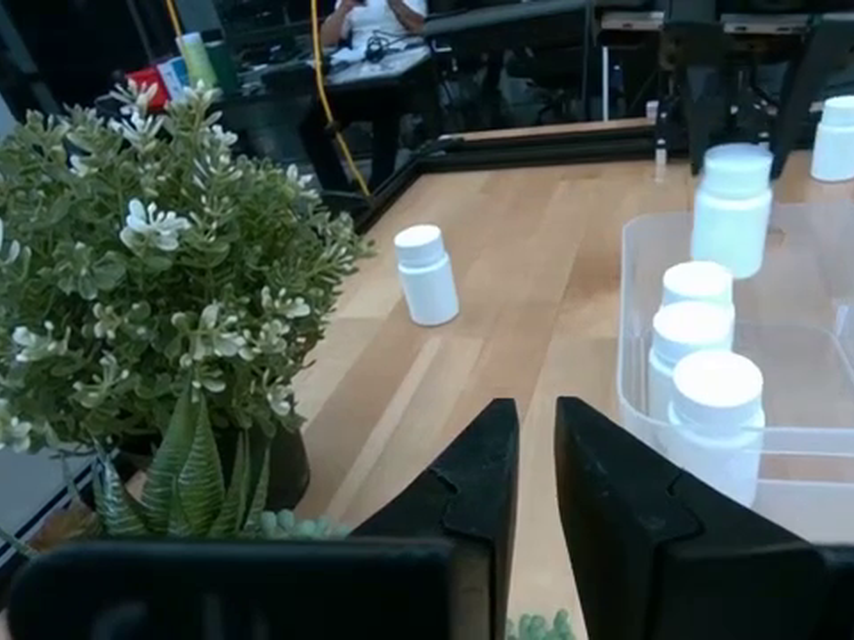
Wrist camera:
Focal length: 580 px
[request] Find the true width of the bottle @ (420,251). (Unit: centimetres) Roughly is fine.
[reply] Approx. 4 centimetres.
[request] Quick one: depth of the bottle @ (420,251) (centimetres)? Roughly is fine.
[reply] Approx. 43 centimetres.
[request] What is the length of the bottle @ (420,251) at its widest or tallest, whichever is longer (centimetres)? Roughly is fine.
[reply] Approx. 8 centimetres.
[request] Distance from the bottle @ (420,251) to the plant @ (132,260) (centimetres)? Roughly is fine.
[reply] Approx. 24 centimetres.
